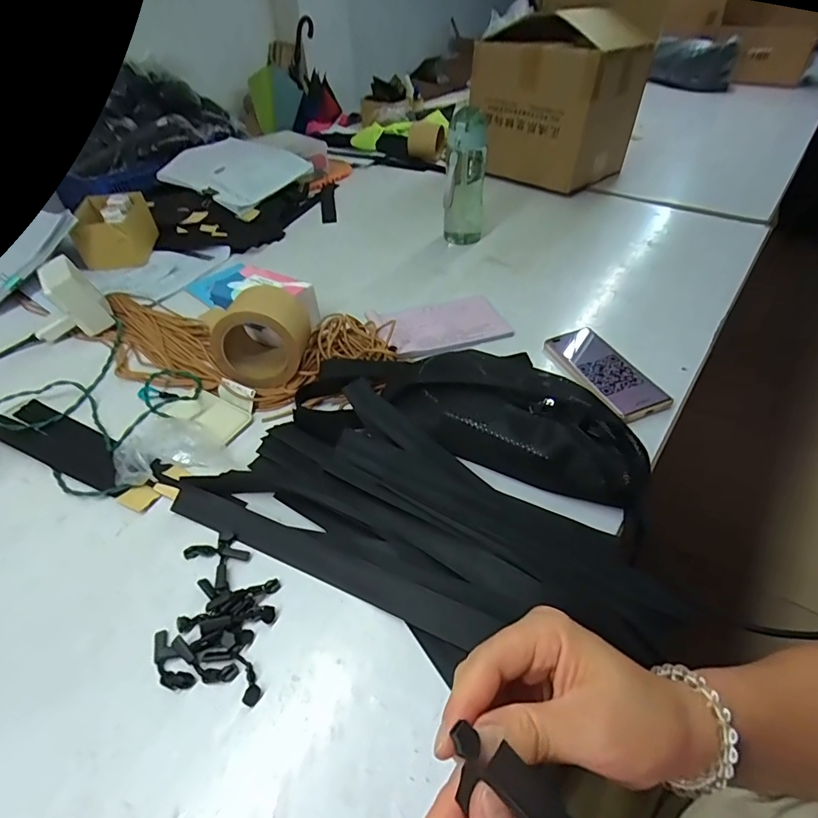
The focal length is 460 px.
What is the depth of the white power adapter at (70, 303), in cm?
65.8
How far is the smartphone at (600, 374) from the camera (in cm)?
59.6
